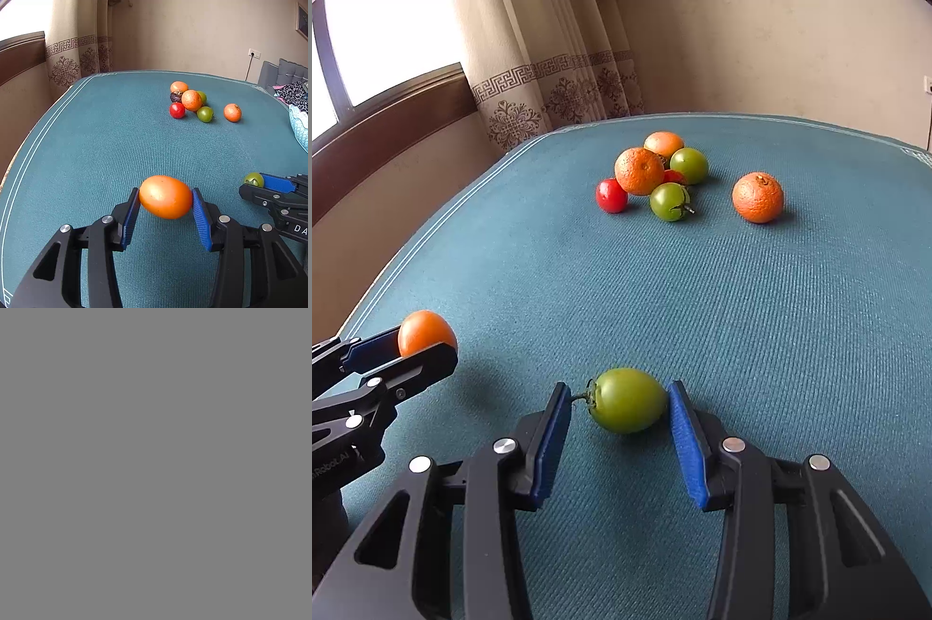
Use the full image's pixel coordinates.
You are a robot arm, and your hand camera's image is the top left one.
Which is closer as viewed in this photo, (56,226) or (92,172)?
(56,226)

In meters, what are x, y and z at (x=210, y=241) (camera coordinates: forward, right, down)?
(0.060, 0.028, 0.044)

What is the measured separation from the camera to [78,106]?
0.928 ft

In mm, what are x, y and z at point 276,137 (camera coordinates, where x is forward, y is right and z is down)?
(236, 266, -38)

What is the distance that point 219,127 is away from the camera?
0.245m

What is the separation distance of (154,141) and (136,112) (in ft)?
0.286

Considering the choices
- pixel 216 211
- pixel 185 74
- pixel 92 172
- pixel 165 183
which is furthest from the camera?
pixel 185 74

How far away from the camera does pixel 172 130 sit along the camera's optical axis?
23.0cm

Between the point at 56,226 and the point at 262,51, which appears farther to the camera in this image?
the point at 262,51

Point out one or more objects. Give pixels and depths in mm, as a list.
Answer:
- orange tomato (165,196): 101 mm

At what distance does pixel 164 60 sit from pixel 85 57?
0.907 meters

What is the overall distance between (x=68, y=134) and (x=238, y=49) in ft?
5.700

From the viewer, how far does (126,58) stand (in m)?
1.194

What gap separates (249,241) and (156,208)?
68 mm

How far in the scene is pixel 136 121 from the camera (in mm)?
243

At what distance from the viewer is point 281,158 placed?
0.194 meters

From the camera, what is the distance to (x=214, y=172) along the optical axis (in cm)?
17.5

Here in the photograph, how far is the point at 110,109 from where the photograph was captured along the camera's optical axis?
270 mm
